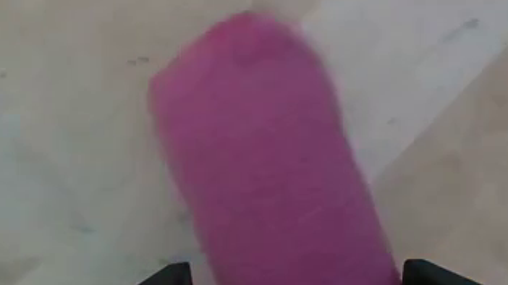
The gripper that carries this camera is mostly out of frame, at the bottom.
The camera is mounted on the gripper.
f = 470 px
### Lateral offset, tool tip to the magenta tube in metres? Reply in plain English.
It comes to 0.003 m left.

